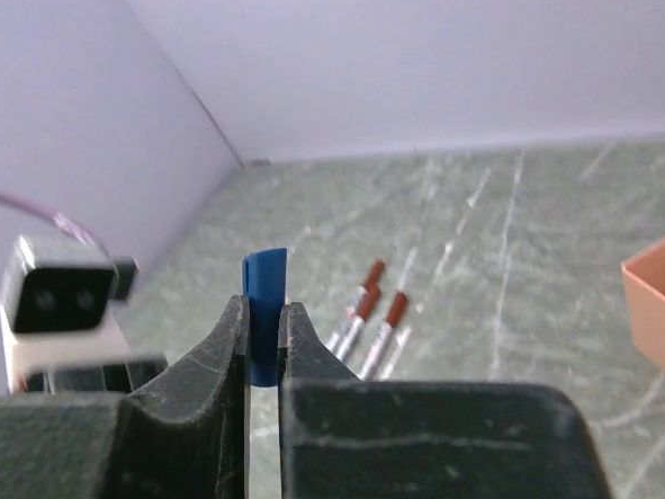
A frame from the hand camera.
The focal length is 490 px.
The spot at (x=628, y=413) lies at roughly 35.5 centimeters from the camera.
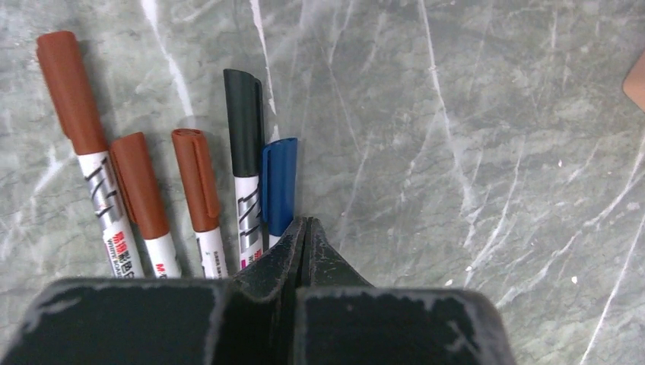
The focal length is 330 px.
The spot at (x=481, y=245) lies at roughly 17.5 centimeters from the camera.
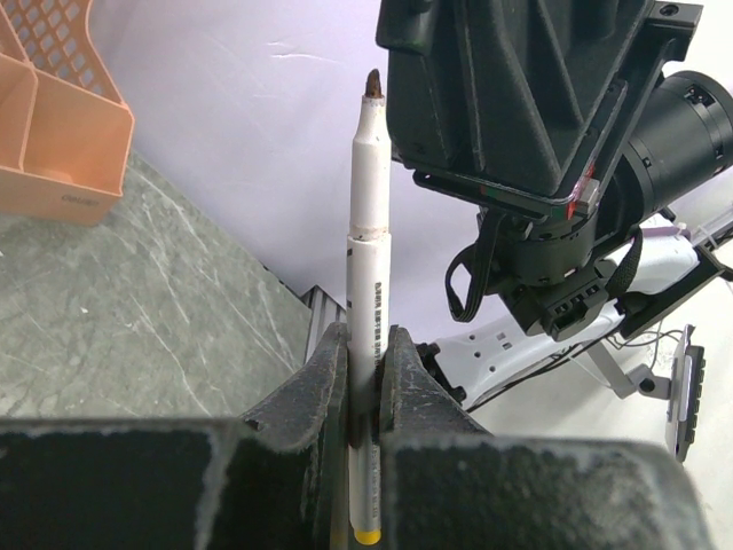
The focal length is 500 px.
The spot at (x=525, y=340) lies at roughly 44.4 centimeters from the camera.
